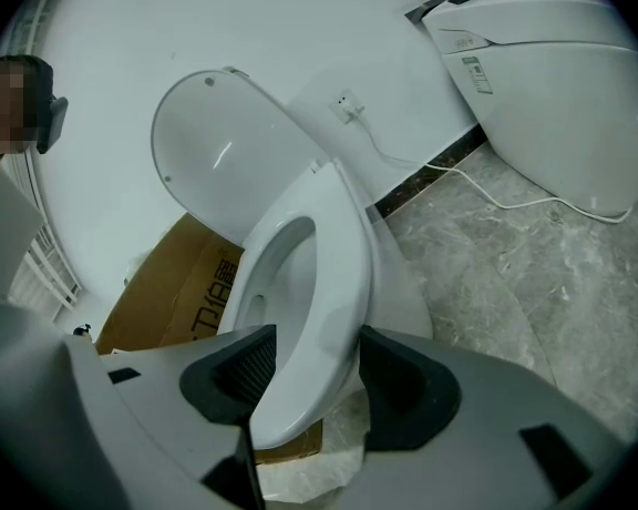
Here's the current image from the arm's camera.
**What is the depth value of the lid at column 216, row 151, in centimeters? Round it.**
Approx. 29 cm

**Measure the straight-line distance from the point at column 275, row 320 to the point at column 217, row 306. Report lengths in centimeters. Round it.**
Approx. 19 cm

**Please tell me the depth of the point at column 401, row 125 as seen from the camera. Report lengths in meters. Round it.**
Approx. 0.44 m

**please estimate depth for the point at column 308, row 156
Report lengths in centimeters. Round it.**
Approx. 31 cm

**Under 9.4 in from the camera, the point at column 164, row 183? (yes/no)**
No

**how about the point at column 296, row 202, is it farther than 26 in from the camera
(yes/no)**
No

